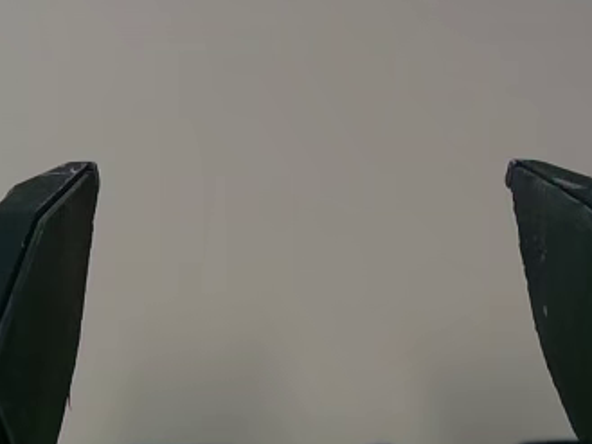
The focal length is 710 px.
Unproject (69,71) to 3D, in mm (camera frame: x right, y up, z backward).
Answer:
(-97, 65, -293)

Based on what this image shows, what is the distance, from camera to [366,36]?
1.124 feet

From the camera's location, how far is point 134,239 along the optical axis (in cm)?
22.5

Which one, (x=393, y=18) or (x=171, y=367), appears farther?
(x=393, y=18)

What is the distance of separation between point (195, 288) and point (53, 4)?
0.200 metres

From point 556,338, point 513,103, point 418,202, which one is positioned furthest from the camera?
point 513,103

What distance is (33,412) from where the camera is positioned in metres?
0.084

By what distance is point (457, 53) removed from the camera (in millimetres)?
338

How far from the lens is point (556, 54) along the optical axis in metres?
0.347

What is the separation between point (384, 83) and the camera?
31.0cm

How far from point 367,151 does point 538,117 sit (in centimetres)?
8.3

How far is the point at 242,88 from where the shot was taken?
0.972 feet

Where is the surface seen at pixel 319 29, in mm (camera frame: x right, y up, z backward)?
(11, 95, -343)

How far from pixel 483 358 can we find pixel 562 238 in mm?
108

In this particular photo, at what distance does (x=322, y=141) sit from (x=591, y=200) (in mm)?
179

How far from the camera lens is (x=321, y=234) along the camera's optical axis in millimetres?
236

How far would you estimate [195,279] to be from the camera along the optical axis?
216 mm

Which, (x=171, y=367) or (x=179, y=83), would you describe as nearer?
(x=171, y=367)

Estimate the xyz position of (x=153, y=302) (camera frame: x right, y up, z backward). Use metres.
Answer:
(-0.042, -0.023, -0.208)

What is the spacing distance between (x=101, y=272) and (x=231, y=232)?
0.143 ft

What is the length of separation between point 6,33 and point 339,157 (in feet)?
0.552

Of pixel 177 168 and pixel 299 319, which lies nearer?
pixel 299 319

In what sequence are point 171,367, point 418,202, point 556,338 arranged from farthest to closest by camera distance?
point 418,202
point 171,367
point 556,338
